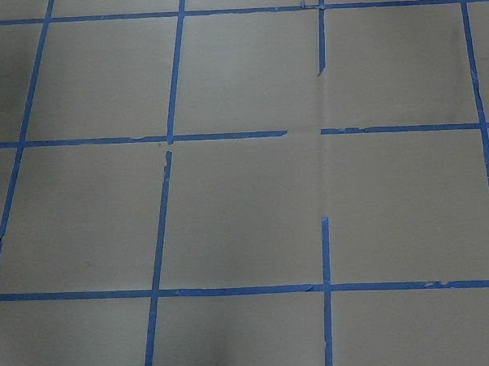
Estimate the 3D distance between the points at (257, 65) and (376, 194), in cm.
29.6
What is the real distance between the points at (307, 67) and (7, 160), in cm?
49.9
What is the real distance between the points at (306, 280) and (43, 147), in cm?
47.0
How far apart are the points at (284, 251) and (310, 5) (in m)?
0.434
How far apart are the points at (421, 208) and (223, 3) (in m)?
0.491
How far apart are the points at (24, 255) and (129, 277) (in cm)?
16.5
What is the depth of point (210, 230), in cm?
82.9
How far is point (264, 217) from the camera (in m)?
0.831
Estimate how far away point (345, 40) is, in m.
0.951
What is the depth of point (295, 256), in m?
0.806
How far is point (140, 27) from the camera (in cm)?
99.0
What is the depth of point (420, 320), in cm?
76.3
